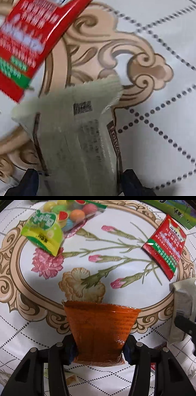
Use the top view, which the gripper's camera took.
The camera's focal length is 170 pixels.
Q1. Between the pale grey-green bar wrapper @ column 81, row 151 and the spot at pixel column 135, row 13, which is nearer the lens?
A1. pale grey-green bar wrapper @ column 81, row 151

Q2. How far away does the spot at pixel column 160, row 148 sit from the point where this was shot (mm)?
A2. 113

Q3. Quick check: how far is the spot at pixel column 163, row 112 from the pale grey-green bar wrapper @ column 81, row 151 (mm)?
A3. 65

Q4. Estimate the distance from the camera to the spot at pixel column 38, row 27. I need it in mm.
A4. 121

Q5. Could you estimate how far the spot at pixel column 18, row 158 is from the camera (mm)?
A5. 126

